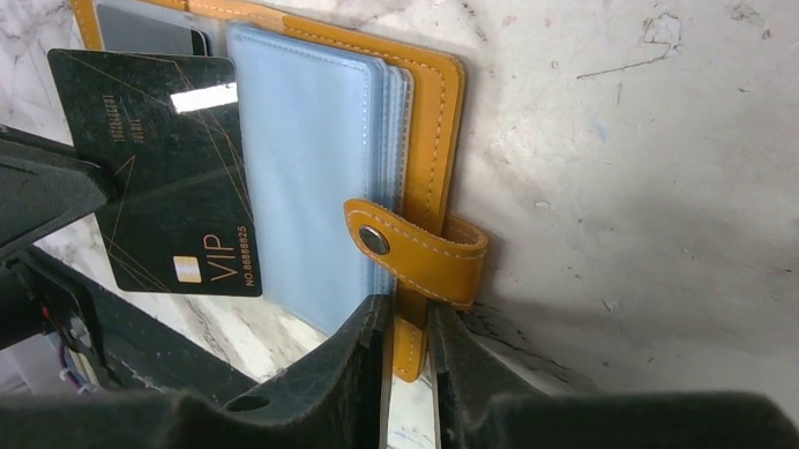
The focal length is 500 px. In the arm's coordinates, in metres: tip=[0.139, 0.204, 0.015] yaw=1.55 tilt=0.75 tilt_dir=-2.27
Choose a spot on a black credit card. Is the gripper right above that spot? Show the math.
Black credit card: pixel (150, 104)
Going straight down, the gripper lands at: (410, 306)
Offset right in the picture ≈ -0.081 m
Offset up in the picture ≈ 0.055 m
Picture right, in the arm's axes = (cos(yaw), sin(yaw)) = (cos(1.55), sin(1.55)) = (0.021, 1.000)
Picture up, in the arm's axes = (-sin(yaw), cos(yaw)) = (-1.000, 0.021)
Move = offset right × picture right + offset up × picture up = -0.081 × (0.021, 1.000) + 0.055 × (-1.000, 0.021) = (-0.057, -0.080) m
Goal = tip + move = (0.139, 0.204) + (-0.057, -0.080) = (0.082, 0.124) m
Distance to move = √((-0.057)² + (-0.080)²) = 0.098 m
Lined up (within 0.02 m)? 0.098 ≥ 0.02, so no
